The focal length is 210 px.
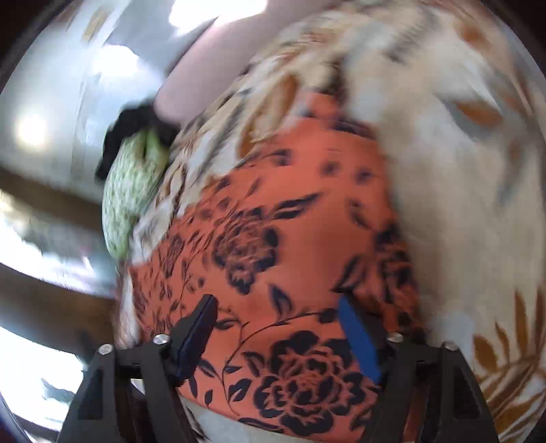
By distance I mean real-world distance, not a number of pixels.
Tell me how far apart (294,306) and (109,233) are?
0.850 meters

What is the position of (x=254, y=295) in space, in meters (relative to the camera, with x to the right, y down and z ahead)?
(-0.016, 0.042, 0.147)

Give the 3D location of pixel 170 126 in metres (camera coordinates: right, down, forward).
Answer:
(-0.329, -0.345, 0.524)

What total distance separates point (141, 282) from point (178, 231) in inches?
7.81

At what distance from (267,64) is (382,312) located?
18.98 inches

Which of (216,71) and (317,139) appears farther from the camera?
(216,71)

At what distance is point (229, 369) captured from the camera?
14.1 cm

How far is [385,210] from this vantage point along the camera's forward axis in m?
0.111

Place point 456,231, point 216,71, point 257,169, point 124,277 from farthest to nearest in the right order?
1. point 124,277
2. point 216,71
3. point 257,169
4. point 456,231

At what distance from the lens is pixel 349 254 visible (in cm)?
11.2

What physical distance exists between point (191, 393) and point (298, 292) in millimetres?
174

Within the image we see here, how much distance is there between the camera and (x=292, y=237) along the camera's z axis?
0.135 m

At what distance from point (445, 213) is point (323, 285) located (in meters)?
0.085

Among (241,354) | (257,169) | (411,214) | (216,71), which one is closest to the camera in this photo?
(411,214)

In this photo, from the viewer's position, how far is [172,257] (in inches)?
11.57

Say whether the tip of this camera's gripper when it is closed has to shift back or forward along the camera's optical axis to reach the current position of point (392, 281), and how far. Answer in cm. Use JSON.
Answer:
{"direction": "back", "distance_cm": 3.2}

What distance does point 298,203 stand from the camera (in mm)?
142

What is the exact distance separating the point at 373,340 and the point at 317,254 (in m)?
0.062

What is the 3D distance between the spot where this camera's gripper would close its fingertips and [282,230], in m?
0.044

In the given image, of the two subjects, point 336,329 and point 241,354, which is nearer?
point 336,329

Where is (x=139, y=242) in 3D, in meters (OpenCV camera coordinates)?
(-0.498, 0.016, 0.645)

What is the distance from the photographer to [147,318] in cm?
32.4

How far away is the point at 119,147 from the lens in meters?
0.578

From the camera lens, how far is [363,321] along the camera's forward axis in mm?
83

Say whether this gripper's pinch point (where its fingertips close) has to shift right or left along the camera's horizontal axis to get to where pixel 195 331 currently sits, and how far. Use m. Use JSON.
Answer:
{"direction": "left", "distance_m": 0.038}

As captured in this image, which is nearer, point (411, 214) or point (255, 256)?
point (411, 214)

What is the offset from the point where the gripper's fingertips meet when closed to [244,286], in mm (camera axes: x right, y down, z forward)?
(-26, 1, 28)
